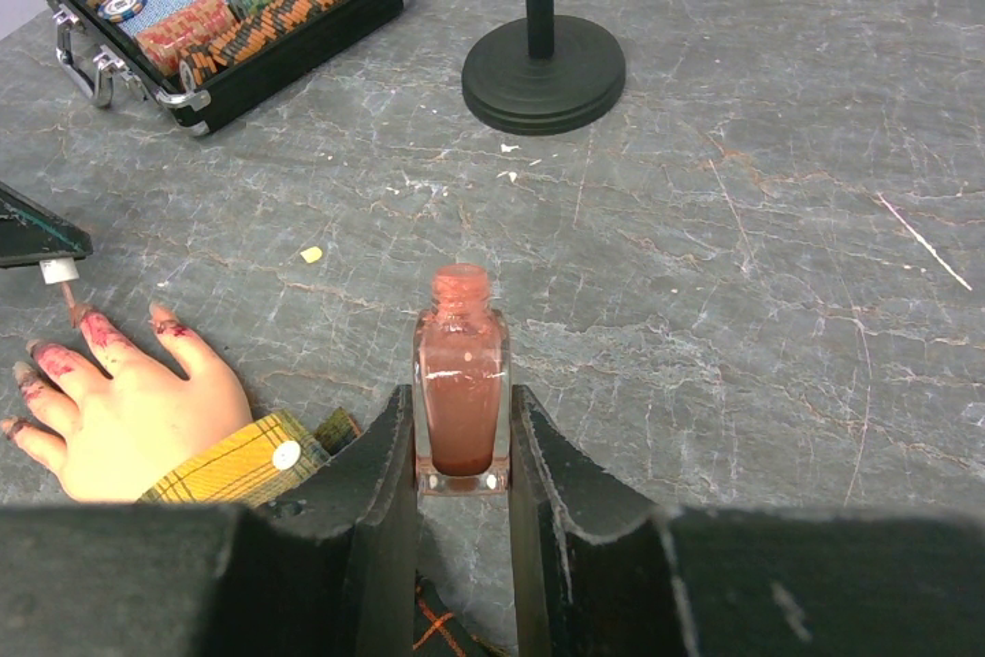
Input: Report the depth value at the thin brush. I need it in centimetres. If it isn't there, say not visible.
Output: About 34.5 cm.
Input: Point to the open brownish polish bottle. If it isn't there, say not visible.
Output: (460, 397)
